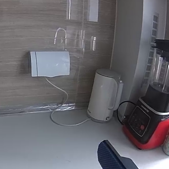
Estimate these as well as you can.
Comparing the point at 86,93 and the bench at 36,163, the smaller distance from the camera belongs to the bench at 36,163.
The bench at 36,163 lies at a distance from the point at 148,62 of about 0.697m.
Of the point at 15,140 and the point at 148,62, the camera is farther from the point at 148,62.
The photo places the point at 6,109 at a depth of 0.734m.
